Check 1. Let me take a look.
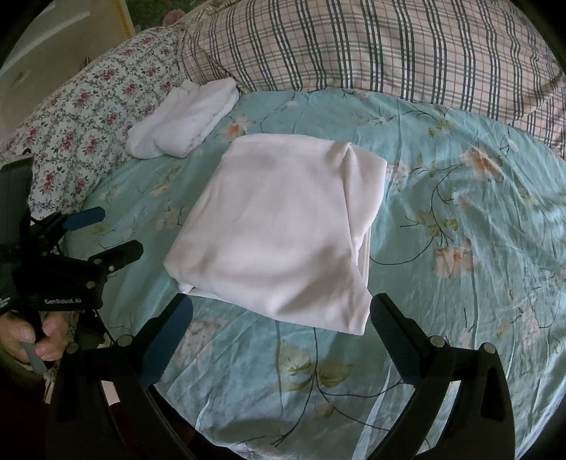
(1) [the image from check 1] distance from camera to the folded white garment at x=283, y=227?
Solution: 10.1 inches
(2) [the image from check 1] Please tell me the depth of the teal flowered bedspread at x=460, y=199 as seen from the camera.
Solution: 10.3 inches
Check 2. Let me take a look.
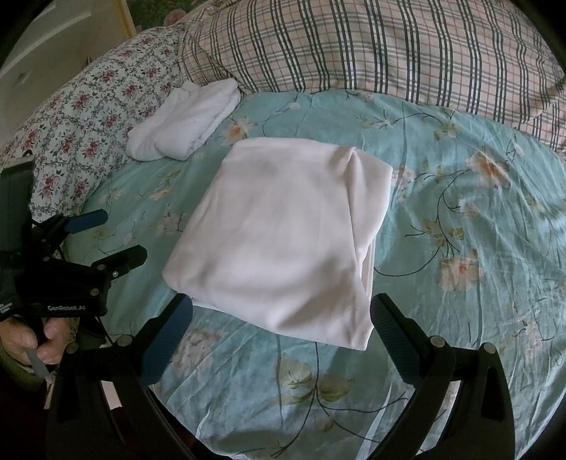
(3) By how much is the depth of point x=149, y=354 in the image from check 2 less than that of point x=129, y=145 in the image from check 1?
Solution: 19.8 inches
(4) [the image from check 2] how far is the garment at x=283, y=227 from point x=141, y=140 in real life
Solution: 24.7 inches
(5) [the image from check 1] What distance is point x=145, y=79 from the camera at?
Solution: 19.4 inches
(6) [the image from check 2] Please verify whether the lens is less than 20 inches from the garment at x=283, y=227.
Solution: yes
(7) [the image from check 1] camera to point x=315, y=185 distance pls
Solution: 11.0 inches
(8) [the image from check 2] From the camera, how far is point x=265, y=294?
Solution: 8.7 inches
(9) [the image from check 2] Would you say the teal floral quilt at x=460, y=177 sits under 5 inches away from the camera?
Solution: no
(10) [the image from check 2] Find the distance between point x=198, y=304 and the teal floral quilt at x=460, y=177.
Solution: 18.5 inches
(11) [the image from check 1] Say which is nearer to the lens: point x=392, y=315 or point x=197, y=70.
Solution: point x=392, y=315
